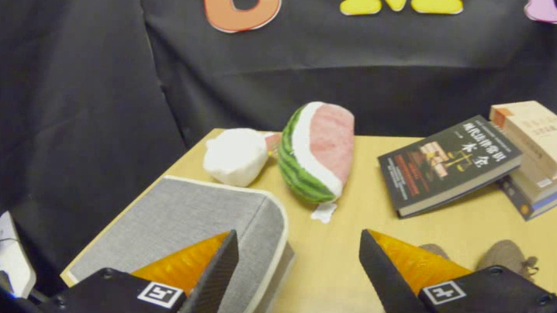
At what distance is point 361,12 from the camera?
549mm

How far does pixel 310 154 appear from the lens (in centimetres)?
44.6

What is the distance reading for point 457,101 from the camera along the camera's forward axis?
59.2cm

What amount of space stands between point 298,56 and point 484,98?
1.994ft

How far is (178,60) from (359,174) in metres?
0.802

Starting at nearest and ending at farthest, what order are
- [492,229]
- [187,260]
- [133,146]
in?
[187,260] → [492,229] → [133,146]

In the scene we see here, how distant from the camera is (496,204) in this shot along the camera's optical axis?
342 mm

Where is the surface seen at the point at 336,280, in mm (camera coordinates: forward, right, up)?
(336, 81, -226)

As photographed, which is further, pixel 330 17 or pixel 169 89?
pixel 169 89

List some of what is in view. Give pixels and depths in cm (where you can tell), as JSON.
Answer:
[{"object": "brownish shoe", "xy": [504, 256]}, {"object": "dark-covered book", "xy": [450, 161], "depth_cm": 38.9}, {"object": "plush watermelon slice", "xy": [317, 154], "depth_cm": 44.7}, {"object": "light wooden table", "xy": [337, 273], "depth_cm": 34.6}]

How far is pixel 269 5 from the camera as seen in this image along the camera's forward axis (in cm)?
62.1

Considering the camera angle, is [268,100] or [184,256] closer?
[184,256]

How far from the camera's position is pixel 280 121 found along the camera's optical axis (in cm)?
86.0

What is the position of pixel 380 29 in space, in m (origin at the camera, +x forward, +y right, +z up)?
(0.560, 0.276, 0.394)

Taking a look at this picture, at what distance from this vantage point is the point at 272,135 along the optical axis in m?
0.586

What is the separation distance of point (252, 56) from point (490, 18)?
76.4cm

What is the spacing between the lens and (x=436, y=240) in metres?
0.340

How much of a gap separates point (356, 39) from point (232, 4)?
1.383ft
